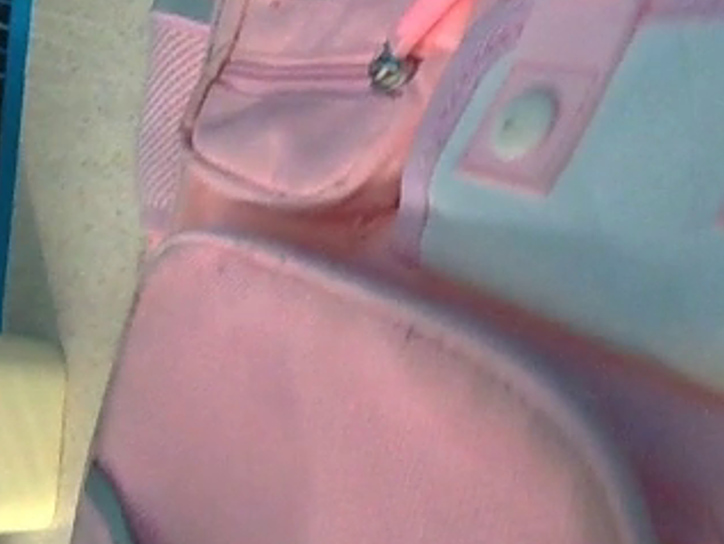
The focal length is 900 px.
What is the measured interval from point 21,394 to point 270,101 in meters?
0.32

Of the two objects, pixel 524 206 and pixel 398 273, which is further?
pixel 398 273

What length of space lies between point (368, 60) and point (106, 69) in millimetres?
327

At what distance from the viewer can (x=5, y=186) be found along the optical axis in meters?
0.67

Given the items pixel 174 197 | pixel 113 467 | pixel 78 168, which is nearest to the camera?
pixel 113 467

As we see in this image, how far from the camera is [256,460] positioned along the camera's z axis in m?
0.21

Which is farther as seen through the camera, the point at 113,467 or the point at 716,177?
the point at 113,467

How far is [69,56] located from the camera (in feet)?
1.89

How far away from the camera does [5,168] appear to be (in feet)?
2.19

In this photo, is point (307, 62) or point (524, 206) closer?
point (524, 206)

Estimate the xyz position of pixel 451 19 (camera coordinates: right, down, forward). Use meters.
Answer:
(0.020, -0.058, 0.217)

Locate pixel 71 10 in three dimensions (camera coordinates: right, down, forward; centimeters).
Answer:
(-18.4, -16.4, 57.8)

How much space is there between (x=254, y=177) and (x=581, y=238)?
12.2cm

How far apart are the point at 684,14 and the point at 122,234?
1.249 ft

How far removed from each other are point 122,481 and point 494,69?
0.16 m

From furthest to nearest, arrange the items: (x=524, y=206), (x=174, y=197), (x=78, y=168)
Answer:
1. (x=78, y=168)
2. (x=174, y=197)
3. (x=524, y=206)

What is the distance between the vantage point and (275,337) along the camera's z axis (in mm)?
213

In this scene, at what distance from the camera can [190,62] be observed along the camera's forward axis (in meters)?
0.33

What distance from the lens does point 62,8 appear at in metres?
0.59

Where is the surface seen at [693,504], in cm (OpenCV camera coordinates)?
(5.2, 3.7, 14.0)

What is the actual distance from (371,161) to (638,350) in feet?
0.30

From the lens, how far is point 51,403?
1.737ft

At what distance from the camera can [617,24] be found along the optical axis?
0.17 meters
